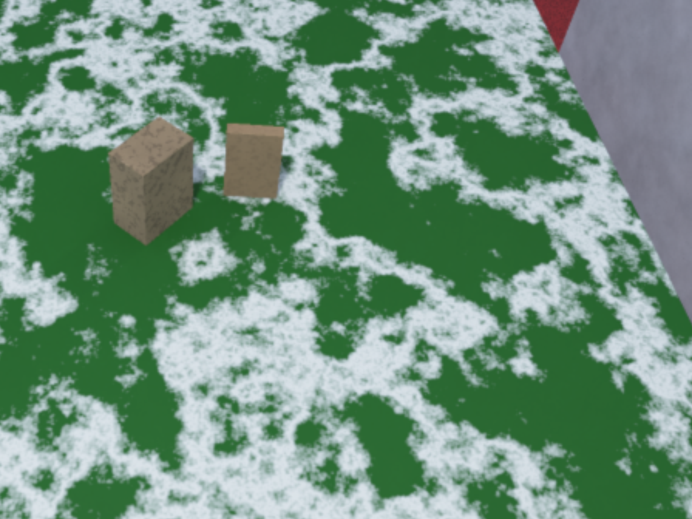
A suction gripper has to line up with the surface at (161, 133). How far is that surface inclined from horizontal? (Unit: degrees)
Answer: 0
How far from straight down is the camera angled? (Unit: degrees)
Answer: 39
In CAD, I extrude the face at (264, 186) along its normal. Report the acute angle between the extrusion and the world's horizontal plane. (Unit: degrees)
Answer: 0
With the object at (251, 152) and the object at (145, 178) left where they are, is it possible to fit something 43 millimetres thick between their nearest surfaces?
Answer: No
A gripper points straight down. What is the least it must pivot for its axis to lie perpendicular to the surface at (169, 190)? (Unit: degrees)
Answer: 90
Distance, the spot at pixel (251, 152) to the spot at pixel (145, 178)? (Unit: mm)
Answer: 90
